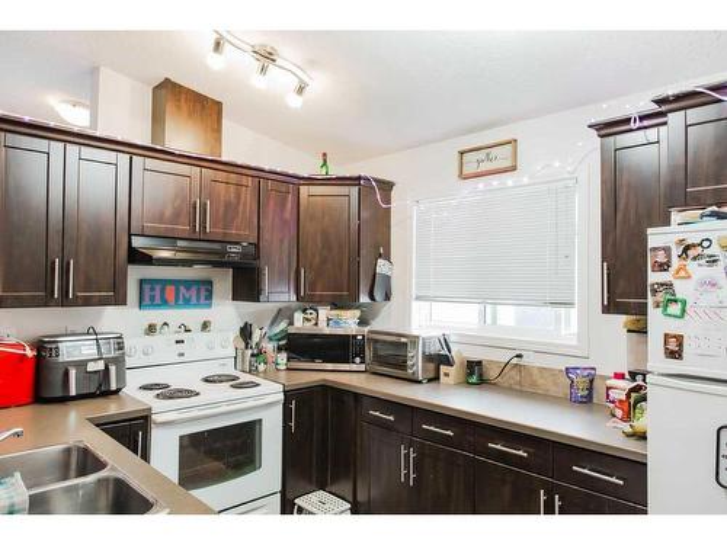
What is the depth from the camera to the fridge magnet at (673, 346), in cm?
165.0
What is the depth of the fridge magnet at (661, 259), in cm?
171.6
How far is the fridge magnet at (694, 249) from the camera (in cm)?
163.2
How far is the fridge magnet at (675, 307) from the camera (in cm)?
165.7
